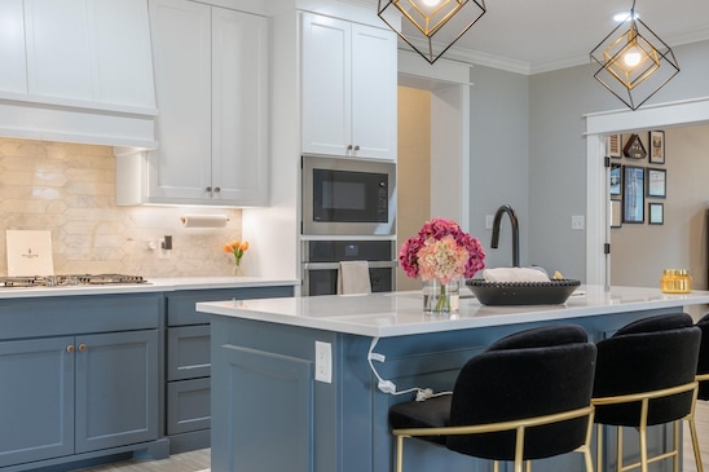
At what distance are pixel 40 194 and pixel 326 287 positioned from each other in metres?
1.67

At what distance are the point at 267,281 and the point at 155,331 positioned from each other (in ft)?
2.36

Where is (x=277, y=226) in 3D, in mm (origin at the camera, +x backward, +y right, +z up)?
(-4644, -459, 54)

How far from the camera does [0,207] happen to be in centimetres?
404

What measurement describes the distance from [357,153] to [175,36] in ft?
4.14

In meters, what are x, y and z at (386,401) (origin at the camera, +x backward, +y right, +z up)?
(-2.33, 0.10, -0.50)

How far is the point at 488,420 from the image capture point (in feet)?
6.64

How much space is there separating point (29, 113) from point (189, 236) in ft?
4.10

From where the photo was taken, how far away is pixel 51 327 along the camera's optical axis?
11.8 feet

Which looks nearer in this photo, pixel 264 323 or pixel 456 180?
pixel 264 323

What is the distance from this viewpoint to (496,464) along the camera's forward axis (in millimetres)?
2597

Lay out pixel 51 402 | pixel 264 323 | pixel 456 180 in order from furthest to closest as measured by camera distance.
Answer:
pixel 456 180
pixel 51 402
pixel 264 323

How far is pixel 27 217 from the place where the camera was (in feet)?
13.5

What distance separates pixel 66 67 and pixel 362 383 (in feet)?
8.35

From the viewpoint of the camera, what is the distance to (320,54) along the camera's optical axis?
4609 mm

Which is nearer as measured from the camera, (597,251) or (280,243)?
(280,243)

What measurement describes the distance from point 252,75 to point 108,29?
2.98 ft

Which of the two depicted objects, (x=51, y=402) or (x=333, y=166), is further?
(x=333, y=166)

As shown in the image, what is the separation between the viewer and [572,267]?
6.30 meters

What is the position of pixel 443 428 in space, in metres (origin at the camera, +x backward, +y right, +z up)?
(-2.12, 0.24, -0.53)

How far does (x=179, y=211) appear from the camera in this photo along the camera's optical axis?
4.68 m

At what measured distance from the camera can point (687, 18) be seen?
5.18 metres

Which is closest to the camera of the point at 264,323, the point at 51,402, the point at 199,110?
the point at 264,323
